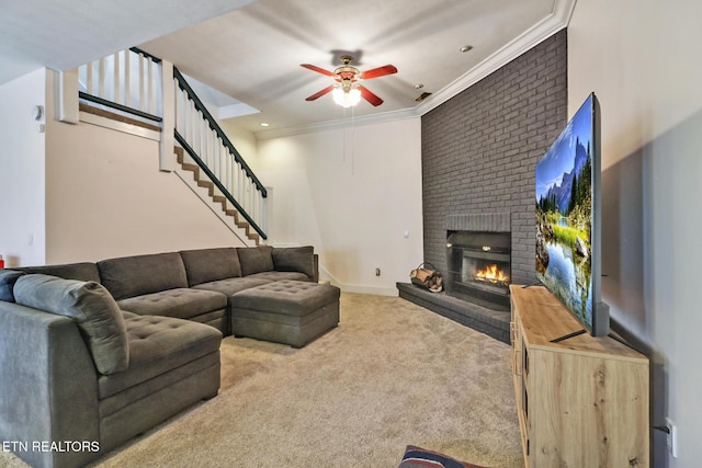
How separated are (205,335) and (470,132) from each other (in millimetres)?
3485

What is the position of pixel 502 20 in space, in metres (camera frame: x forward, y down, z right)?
(2.79, -1.80, 1.28)

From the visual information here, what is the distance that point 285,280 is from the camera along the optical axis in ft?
13.0

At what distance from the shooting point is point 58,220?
289 cm

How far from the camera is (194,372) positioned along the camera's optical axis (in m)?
1.98

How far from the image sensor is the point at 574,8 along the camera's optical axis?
2.52 metres

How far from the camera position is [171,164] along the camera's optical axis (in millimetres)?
3877

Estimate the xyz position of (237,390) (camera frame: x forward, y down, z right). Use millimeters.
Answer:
(2188, 1032, -747)

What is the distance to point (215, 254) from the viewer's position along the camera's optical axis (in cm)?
395

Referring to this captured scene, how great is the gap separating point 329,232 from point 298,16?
3451mm

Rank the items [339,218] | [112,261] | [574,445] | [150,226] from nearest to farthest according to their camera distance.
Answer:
1. [574,445]
2. [112,261]
3. [150,226]
4. [339,218]

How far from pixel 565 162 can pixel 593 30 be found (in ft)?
3.76

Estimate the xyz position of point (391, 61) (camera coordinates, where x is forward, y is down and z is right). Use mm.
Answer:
(3498, -1813, 421)

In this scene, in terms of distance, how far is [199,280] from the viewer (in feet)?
12.0

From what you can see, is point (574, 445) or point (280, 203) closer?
point (574, 445)

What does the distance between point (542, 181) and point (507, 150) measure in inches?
52.8

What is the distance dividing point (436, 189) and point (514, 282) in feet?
5.70

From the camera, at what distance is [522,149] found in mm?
3240

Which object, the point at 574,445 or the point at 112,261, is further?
the point at 112,261

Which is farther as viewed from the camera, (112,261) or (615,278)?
(112,261)

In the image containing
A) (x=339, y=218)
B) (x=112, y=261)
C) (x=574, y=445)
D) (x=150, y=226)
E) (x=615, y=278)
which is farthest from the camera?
(x=339, y=218)

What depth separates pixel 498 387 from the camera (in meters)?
2.23

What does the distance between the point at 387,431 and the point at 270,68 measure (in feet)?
11.7
